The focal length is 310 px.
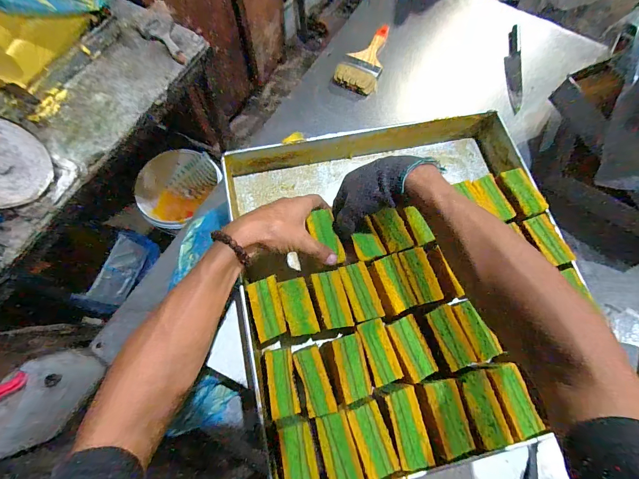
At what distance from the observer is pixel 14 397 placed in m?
0.912

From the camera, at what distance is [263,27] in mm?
1293

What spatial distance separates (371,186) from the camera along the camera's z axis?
399mm

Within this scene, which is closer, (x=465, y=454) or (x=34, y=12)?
(x=465, y=454)

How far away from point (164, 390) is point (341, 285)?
0.215 m

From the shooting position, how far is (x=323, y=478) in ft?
1.063

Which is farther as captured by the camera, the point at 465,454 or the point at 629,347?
the point at 629,347

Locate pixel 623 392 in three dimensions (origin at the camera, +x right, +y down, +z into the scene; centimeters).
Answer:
(19.7, 9.9, 19.9)

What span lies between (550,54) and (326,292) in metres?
0.903

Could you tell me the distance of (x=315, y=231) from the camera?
0.401 m

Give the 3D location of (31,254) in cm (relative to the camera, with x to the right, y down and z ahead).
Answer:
(-66.5, 3.5, 70.8)

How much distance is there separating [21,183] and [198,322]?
2.130 ft

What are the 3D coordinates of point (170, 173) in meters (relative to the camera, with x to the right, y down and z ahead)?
(-0.568, -0.253, 1.169)

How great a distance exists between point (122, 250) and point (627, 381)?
3.912ft

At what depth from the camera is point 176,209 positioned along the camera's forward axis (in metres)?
1.245

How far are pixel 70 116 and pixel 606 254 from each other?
123.0cm

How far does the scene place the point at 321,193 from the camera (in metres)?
0.491

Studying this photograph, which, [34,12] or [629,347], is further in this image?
[34,12]

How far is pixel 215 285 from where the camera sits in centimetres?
30.9

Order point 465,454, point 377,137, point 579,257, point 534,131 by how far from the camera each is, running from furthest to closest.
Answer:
point 534,131, point 579,257, point 377,137, point 465,454

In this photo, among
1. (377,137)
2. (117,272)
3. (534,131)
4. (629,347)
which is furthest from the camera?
(117,272)

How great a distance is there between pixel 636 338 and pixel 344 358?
0.568 metres

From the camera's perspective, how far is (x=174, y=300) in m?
0.290
